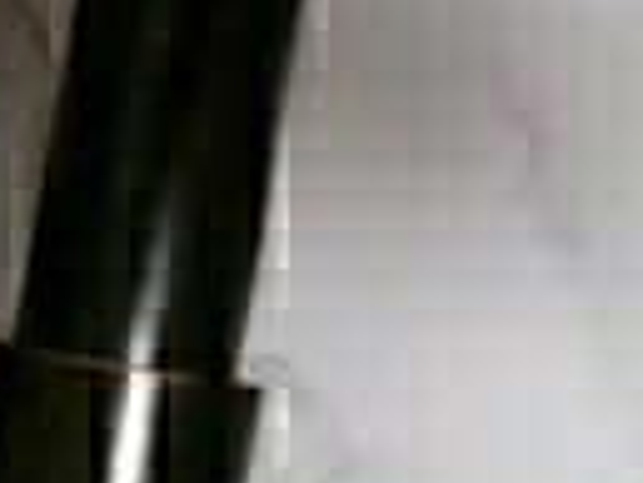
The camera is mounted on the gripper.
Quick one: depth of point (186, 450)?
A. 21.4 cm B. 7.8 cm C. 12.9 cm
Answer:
C
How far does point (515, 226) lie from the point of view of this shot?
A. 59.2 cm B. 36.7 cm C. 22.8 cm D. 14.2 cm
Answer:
C
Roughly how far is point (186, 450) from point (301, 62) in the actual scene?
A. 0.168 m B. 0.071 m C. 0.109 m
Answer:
C
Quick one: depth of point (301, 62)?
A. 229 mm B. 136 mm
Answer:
A
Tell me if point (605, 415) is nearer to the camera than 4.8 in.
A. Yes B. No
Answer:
B
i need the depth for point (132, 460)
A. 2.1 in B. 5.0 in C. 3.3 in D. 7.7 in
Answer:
B
